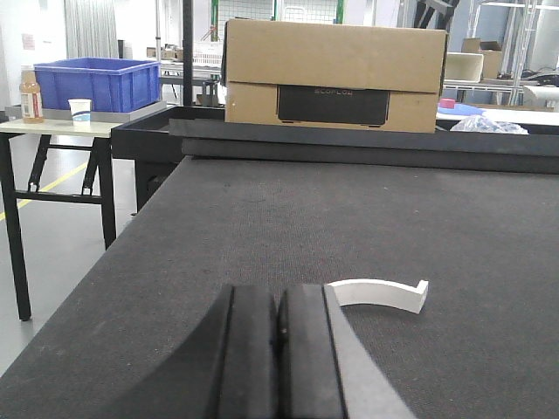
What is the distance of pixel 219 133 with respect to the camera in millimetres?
919

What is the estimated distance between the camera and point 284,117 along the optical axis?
936mm

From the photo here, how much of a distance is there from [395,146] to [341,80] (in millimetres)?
183

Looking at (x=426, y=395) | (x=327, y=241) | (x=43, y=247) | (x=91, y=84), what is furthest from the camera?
(x=43, y=247)

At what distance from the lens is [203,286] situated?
0.438 m

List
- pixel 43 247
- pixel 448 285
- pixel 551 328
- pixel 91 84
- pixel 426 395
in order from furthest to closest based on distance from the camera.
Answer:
pixel 43 247 > pixel 91 84 > pixel 448 285 > pixel 551 328 > pixel 426 395

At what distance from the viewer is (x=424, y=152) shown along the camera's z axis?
0.938m

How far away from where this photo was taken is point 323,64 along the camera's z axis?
0.912 meters

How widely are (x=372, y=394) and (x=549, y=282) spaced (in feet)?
1.624

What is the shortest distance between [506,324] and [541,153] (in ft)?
2.250

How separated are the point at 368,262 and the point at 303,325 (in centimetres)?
42.5

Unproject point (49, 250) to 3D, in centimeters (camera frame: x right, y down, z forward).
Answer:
(-104.4, 29.3, 205.5)

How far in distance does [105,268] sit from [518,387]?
397 millimetres

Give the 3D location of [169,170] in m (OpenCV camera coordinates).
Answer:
(-0.326, -0.061, 1.408)

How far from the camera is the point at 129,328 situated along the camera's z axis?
1.217 feet

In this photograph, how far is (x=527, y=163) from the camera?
0.944 m

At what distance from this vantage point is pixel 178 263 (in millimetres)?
485

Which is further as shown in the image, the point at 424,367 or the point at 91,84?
the point at 91,84

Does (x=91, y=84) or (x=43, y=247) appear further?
(x=43, y=247)

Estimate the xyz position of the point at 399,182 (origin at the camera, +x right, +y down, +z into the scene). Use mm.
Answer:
(250, -14, 830)

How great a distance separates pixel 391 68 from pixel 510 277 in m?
0.563

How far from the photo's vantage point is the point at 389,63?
0.914 metres
